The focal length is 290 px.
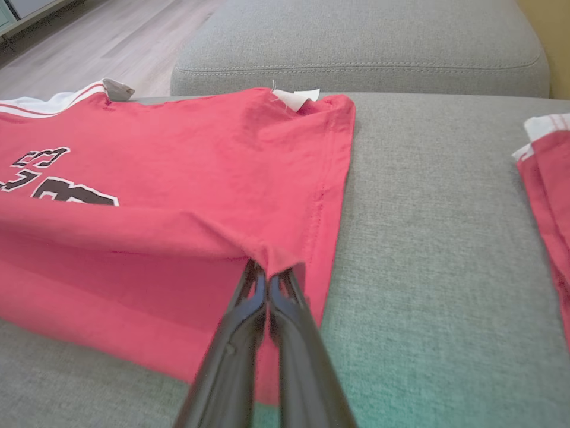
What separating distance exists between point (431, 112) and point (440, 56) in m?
0.184

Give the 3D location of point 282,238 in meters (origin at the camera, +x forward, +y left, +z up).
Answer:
(0.153, 0.001, -0.013)

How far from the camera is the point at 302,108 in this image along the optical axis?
24.5cm

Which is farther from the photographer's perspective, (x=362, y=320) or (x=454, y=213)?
(x=454, y=213)

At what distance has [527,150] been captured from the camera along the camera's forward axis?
17.7 centimetres

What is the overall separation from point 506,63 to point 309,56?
0.778 ft

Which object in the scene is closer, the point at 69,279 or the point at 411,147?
the point at 69,279

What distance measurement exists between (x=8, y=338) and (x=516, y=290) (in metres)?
0.252

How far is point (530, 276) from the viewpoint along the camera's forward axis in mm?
140

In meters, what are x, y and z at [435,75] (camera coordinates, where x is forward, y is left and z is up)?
(0.377, -0.182, 0.167)

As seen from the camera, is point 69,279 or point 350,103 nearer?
point 69,279

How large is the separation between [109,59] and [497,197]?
1.784 meters

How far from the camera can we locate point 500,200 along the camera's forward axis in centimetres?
17.2

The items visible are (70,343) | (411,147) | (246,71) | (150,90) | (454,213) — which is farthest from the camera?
(150,90)

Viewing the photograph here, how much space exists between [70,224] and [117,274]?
3.3 cm

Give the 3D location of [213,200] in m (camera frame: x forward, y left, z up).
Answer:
(0.176, 0.044, 0.008)

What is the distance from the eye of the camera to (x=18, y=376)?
122mm

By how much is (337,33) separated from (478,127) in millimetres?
273

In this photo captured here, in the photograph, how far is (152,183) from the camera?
0.627 feet

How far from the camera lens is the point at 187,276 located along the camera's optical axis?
136 millimetres

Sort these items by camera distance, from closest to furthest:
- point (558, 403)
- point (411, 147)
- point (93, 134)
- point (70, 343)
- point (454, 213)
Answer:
point (558, 403) → point (70, 343) → point (454, 213) → point (411, 147) → point (93, 134)

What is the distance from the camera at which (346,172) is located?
0.182 m

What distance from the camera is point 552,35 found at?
1.362ft
